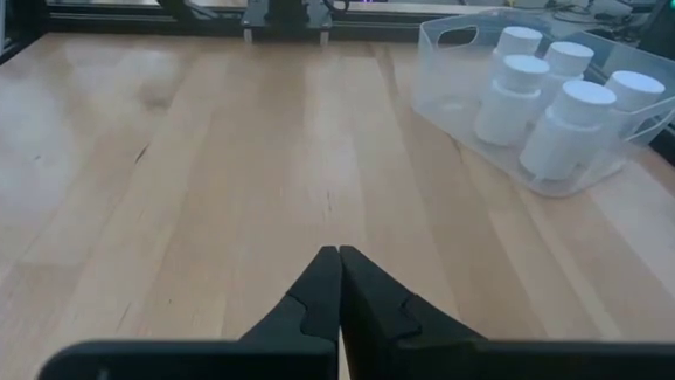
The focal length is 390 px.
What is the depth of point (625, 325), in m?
0.23
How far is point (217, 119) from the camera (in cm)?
38.6
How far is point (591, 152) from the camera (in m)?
0.29
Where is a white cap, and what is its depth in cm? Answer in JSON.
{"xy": [566, 54], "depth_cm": 33.3}
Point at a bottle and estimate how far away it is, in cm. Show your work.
Pixel: (505, 112)
Endpoints: (494, 143), (527, 55)
Span in the image = sqrt((527 - 494)**2 + (143 - 55)**2) = 94 px
True span ~ 7.8 cm
Depth = focal length * true span / span in the image = 390 * 7.8 / 94 = 32.4 cm
